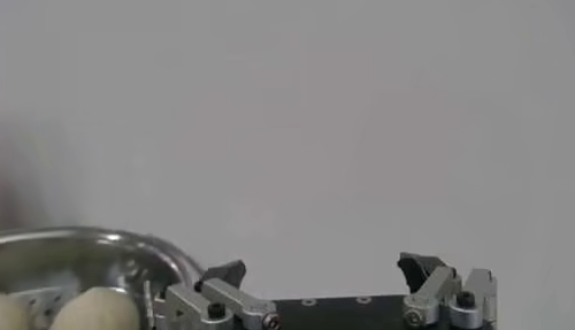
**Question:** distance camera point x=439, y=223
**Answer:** ~378 millimeters.

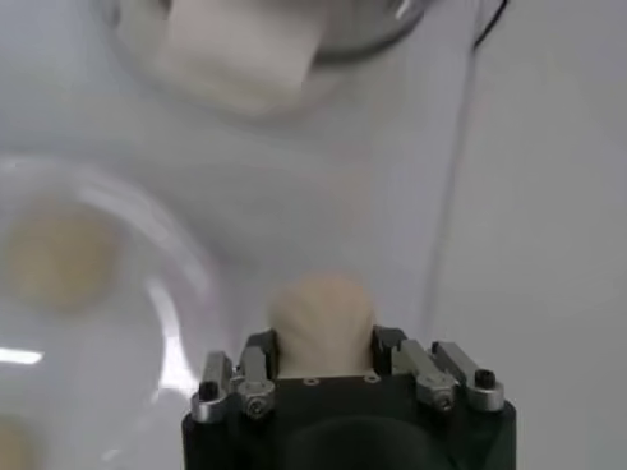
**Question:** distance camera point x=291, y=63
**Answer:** ~246 millimeters.

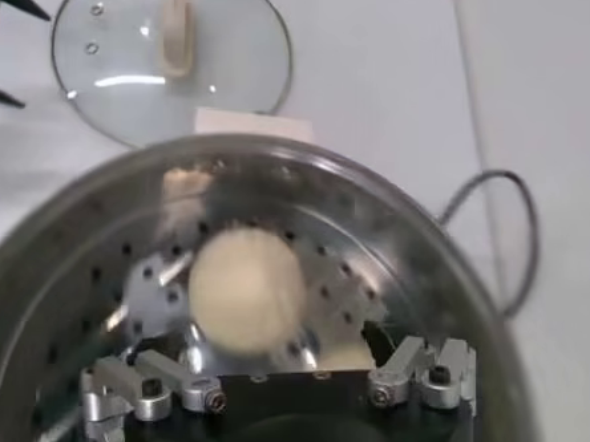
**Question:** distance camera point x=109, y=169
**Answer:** ~232 millimeters.

